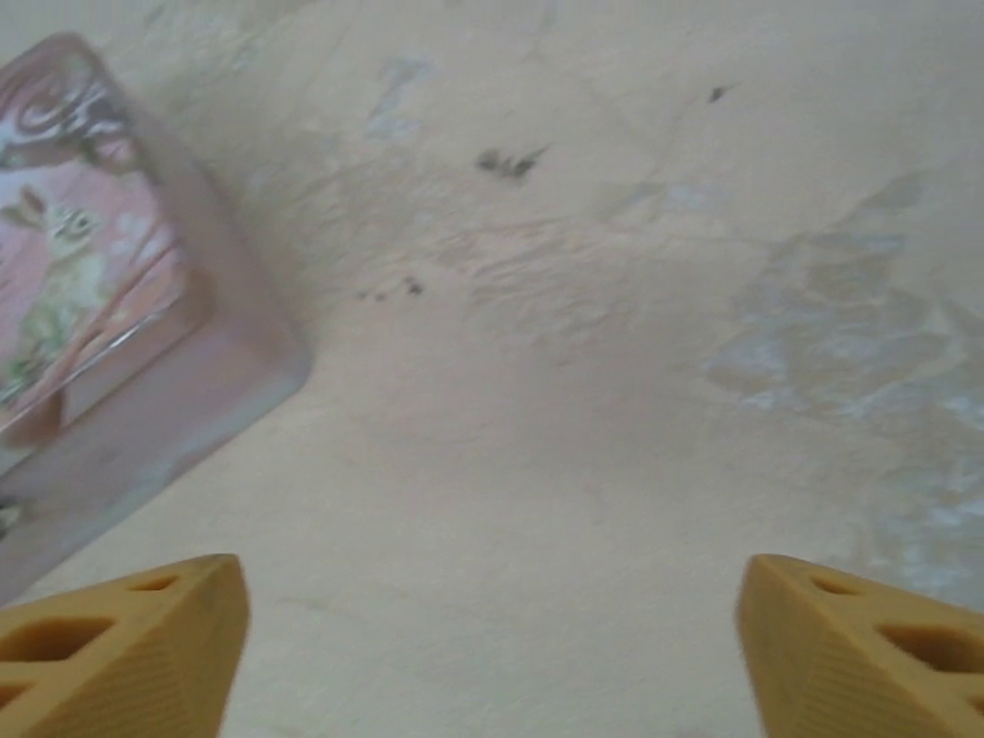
[INFO] fingertips to the pink tin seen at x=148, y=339: 16.1 cm
